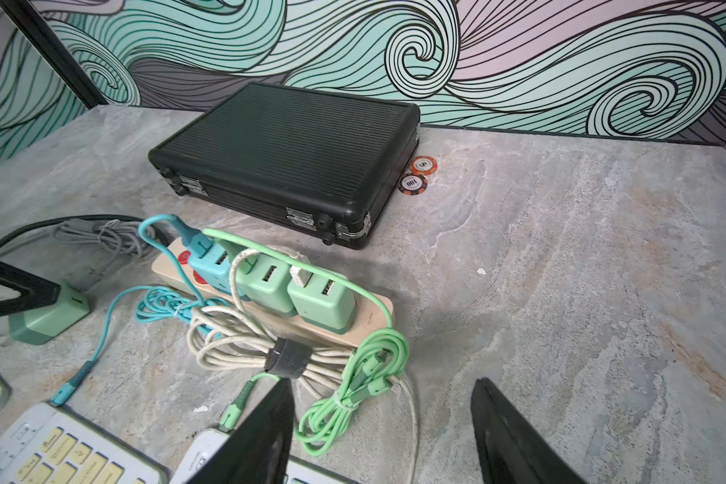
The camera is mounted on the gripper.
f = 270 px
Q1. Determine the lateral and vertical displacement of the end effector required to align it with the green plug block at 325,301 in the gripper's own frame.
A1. 3.9cm left, 3.2cm down

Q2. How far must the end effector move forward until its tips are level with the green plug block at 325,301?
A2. 8.8cm

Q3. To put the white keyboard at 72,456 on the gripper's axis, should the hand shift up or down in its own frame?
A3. down

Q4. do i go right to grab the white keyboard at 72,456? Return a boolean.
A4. false

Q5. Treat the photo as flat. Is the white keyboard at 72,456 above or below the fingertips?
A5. below

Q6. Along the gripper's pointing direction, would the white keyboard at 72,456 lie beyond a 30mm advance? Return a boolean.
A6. true

